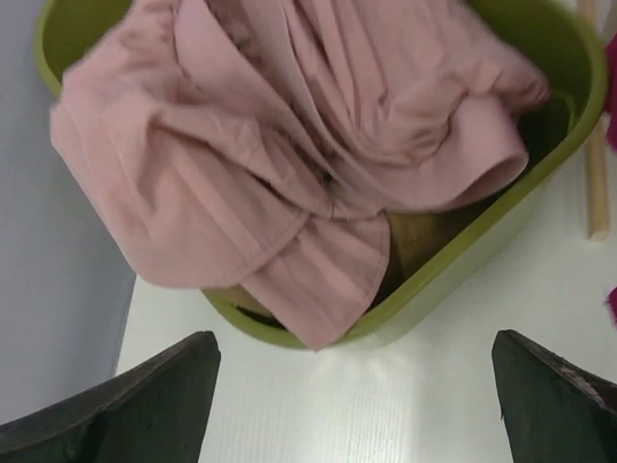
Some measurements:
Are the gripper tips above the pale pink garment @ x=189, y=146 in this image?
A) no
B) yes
A) no
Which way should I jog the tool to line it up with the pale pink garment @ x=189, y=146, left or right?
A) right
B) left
B) left
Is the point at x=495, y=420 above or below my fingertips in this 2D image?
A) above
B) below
B) below
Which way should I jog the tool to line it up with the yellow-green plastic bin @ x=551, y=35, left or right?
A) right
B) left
A) right
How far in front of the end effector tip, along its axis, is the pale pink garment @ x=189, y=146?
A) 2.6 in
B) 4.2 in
B) 4.2 in
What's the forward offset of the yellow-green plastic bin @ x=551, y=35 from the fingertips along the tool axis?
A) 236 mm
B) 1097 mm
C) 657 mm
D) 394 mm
A) 236 mm
